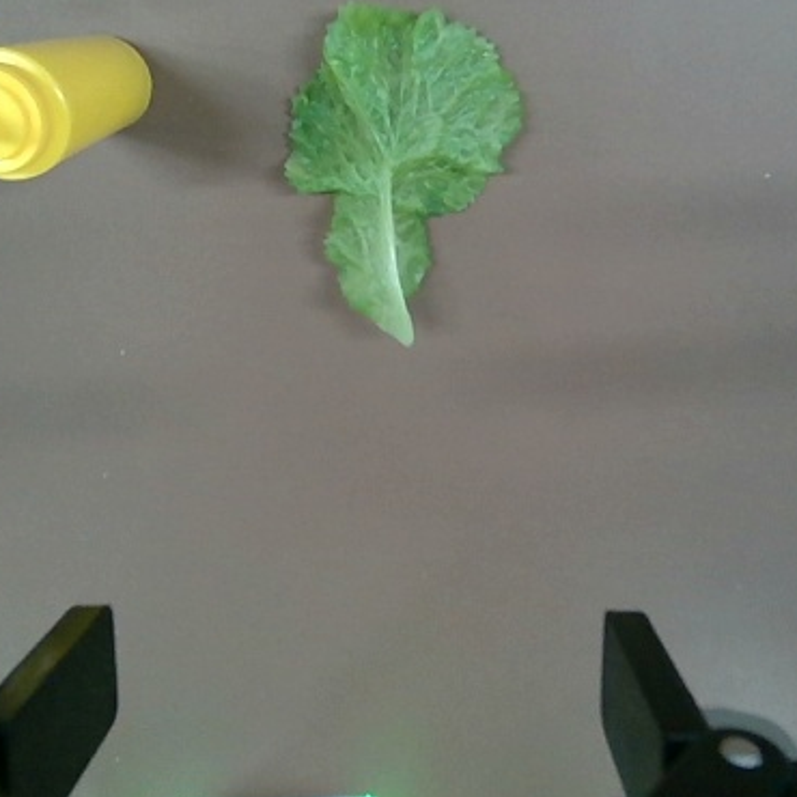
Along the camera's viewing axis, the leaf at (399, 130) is 43.0 cm out.
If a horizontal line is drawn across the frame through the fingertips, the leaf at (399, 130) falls above it.
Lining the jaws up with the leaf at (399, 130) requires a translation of 0.3 cm right and 12.9 cm up.
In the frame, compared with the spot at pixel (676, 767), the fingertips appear higher.
